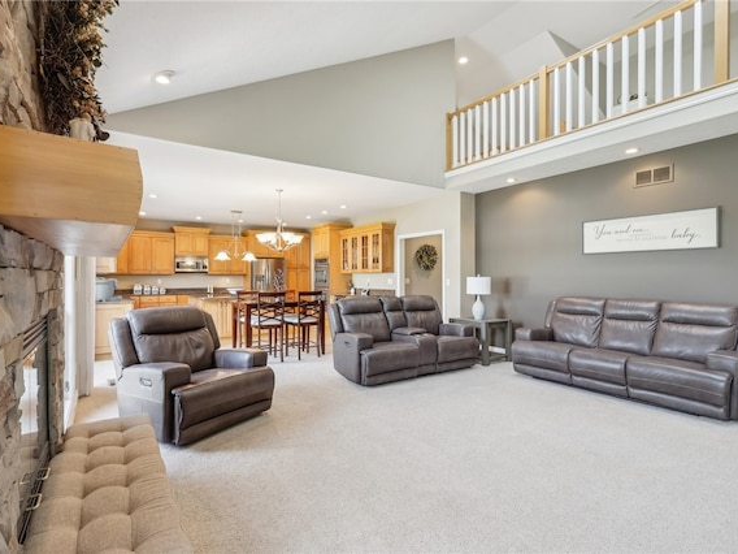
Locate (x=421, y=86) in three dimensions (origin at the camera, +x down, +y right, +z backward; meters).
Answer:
(-2.92, 0.81, -6.05)

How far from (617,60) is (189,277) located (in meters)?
9.22

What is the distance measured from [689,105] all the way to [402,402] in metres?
3.88

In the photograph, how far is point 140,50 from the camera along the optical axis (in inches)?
109

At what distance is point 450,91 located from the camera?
633 cm

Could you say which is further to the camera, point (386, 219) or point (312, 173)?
point (386, 219)

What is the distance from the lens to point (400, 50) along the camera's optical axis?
577 cm

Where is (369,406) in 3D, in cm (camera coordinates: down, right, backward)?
(125, 1, -383)

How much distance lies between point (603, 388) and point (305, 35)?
4564 millimetres

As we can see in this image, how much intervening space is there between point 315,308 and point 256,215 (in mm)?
3149

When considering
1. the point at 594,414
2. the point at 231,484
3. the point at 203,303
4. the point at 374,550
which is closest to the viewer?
the point at 374,550

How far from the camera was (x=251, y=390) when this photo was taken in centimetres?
328

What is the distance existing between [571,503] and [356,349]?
2689mm

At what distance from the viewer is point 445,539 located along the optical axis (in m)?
1.90

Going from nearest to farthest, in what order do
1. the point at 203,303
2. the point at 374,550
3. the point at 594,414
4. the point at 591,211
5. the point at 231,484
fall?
the point at 374,550
the point at 231,484
the point at 594,414
the point at 591,211
the point at 203,303

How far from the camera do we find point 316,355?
6268 mm

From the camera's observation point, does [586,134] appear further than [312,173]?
No

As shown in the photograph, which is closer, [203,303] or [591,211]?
[591,211]

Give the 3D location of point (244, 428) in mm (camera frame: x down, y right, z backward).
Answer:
(1236, -1011, -3244)

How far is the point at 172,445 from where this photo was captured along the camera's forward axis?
9.58 ft

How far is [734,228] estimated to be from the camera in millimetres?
3982

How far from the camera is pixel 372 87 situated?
18.1 feet

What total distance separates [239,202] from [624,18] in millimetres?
6514
